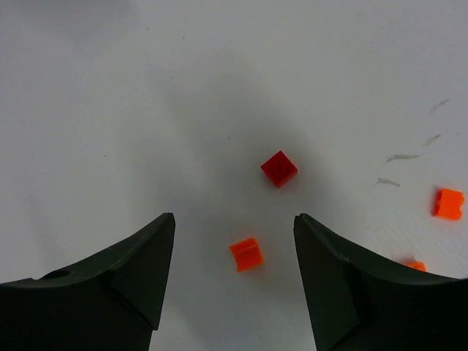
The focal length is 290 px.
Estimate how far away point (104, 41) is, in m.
0.229
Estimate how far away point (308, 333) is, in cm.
16.0
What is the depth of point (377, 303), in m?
0.063
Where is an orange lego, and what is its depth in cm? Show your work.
Position in the image: (246, 251)
Edges: (241, 241), (251, 267)
Size in the image = √((251 − 241)² + (267 − 241)²) = 28 px
True size ≈ 1.7 cm
Depth = focal length × true size ÷ size in the image = 290 × 1.7 ÷ 28 = 17.6 cm
